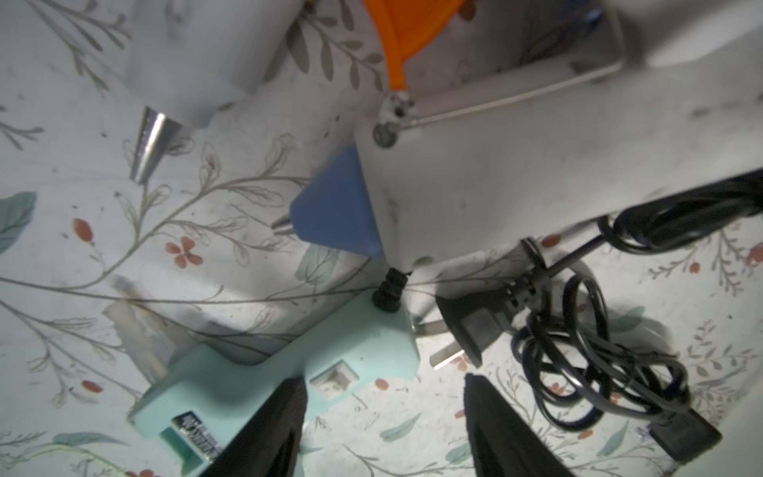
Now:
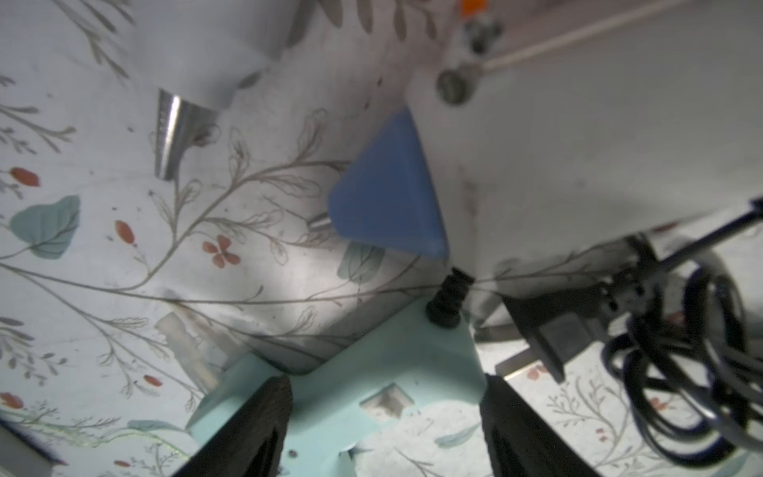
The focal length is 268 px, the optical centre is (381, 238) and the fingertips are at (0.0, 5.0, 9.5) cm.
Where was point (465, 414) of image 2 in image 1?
[406, 406]
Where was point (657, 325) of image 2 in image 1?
[546, 319]
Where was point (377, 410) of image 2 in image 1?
[325, 385]
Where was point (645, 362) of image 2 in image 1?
[538, 348]
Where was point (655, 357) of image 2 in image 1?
[543, 344]
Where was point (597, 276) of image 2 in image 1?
[505, 280]
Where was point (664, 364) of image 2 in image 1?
[550, 349]
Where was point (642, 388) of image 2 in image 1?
[539, 371]
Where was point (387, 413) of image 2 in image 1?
[334, 388]
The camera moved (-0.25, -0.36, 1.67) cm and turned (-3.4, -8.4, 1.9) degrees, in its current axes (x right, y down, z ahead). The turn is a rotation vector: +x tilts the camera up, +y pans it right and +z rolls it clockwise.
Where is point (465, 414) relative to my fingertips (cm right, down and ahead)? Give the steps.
In image 1: (406, 406)
Lens distortion: small
With the camera's turn undone = (406, 406) rotated by (3.4, 8.4, -1.9) degrees = (450, 387)
Parallax in y = 387 − 414 = -27 px
Pixels from centre = 387 − 238 = 149 px
Depth = (focal length × move down − pixels from centre × move ahead) / parallax = (268 × (-0.36) − 149 × 1.67) / (-27) = (-96.48 − 248.83) / (-27) = -345.31 / (-27) = 12.8 cm
Right of the camera ≈ 4.0 cm
Down from the camera ≈ 7.9 cm
Offset = (right, down, depth) − fingertips = (4.0, 7.9, 12.8) − (0.0, 5.0, 9.5) = (4.0, 2.9, 3.3) cm
Is that point where the fingertips would close? no
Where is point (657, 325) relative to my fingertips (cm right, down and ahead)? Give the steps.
In image 1: (546, 319)
Lens distortion: small
With the camera's turn undone = (546, 319) rotated by (3.4, 8.4, -1.9) degrees = (605, 303)
Parallax in x = 605 − 657 = -52 px
Pixels from centre = 605 − 381 = 224 px
Depth = (focal length × move right − pixels from centre × move ahead) / parallax = (268 × (-0.25) − 224 × 1.67) / (-52) = (-67 − 374.08) / (-52) = -441.08 / (-52) = 8.5 cm
Right of the camera ≈ 8.8 cm
Down from the camera ≈ 2.6 cm
Offset = (right, down, depth) − fingertips = (8.8, 2.6, 8.5) − (0.0, 5.0, 9.5) = (8.8, -2.4, -1.0) cm
Is that point where the fingertips would close? no
